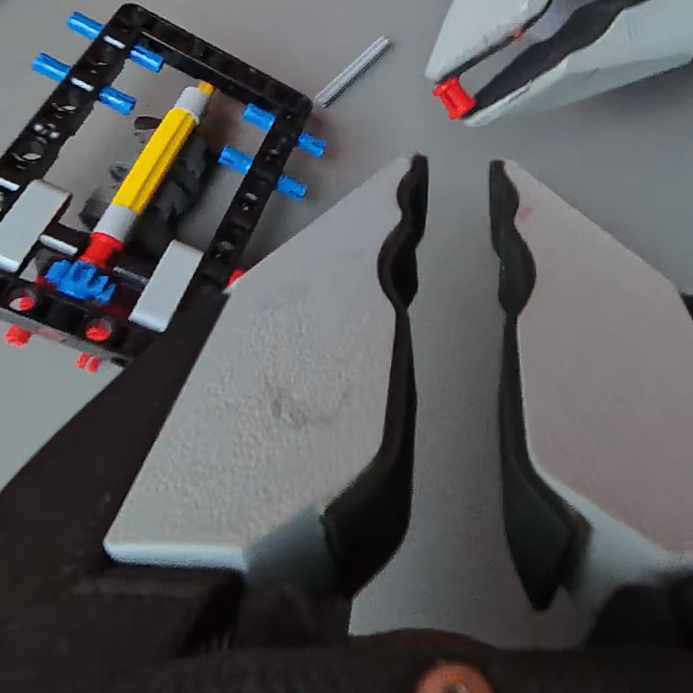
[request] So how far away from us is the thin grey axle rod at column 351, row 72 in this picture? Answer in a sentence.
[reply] Measured from the camera, the thin grey axle rod at column 351, row 72 is 22.5 centimetres away.
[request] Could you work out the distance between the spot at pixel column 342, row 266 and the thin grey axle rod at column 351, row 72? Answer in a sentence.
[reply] Taking depth into account, the spot at pixel column 342, row 266 and the thin grey axle rod at column 351, row 72 are 14.9 centimetres apart.
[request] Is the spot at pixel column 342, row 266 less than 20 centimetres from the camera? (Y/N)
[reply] Y
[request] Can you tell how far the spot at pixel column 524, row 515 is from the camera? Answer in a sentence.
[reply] Seen from the camera, the spot at pixel column 524, row 515 lies at a depth of 7.5 centimetres.
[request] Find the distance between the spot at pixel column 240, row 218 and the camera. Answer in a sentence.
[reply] Along the camera's viewing axis, the spot at pixel column 240, row 218 is 18.0 centimetres out.
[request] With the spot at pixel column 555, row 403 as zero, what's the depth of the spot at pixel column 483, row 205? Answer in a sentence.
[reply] The camera's distance to the spot at pixel column 483, row 205 is greater than its distance to the spot at pixel column 555, row 403 by 14.3 centimetres.
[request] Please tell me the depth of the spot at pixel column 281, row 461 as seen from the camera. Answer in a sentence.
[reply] In camera coordinates, the spot at pixel column 281, row 461 has a depth of 7.7 centimetres.
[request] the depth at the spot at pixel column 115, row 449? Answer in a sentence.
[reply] The photo places the spot at pixel column 115, row 449 at a depth of 8.1 centimetres.
